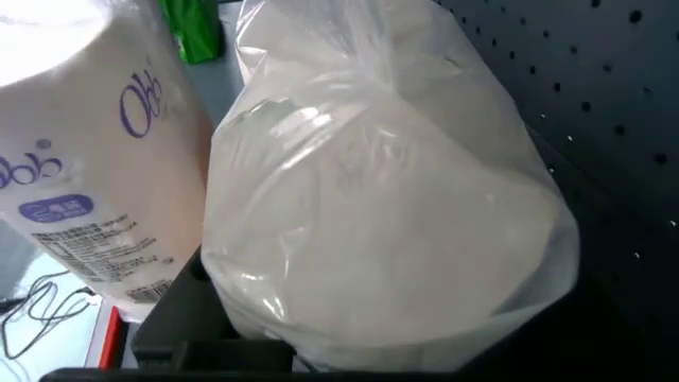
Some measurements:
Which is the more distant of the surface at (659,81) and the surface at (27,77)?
surface at (659,81)
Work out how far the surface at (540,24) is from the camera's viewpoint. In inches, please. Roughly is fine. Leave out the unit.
9
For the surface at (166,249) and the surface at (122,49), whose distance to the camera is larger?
surface at (166,249)
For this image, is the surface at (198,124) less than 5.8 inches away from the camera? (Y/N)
N.
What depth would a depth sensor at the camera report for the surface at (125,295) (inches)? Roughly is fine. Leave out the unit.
7
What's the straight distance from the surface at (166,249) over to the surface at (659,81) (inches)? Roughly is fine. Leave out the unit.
10
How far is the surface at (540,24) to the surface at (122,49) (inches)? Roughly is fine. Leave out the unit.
10
